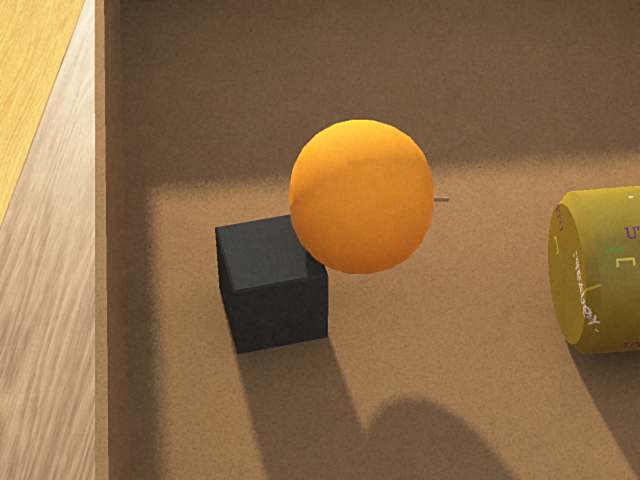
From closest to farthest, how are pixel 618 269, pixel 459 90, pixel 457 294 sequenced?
pixel 618 269 < pixel 457 294 < pixel 459 90

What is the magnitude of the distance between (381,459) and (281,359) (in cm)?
8.5

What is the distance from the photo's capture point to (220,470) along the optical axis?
71.1cm

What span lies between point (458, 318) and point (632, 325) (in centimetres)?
10.7

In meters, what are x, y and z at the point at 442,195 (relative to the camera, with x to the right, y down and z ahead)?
(0.075, -0.027, 0.857)

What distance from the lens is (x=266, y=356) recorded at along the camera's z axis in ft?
2.510

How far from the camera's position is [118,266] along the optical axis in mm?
739

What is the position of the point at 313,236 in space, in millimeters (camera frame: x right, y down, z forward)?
(-3, -2, 714)

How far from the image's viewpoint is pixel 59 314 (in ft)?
2.595

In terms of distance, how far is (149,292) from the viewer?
79.9cm

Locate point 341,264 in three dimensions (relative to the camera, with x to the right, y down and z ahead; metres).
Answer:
(0.011, 0.013, 0.721)

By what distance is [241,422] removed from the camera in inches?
28.85

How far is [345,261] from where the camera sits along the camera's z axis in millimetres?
717

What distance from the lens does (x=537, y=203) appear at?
0.852m

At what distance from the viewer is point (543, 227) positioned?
2.748ft

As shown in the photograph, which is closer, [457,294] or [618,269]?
[618,269]

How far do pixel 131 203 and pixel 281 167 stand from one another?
97 millimetres

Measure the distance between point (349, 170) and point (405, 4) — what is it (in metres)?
0.332

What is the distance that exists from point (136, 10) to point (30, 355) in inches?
12.63

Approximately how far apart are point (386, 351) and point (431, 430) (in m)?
0.058

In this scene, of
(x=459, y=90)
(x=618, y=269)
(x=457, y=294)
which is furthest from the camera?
(x=459, y=90)

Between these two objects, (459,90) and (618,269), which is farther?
(459,90)

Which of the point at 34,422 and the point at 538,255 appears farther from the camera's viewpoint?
the point at 538,255
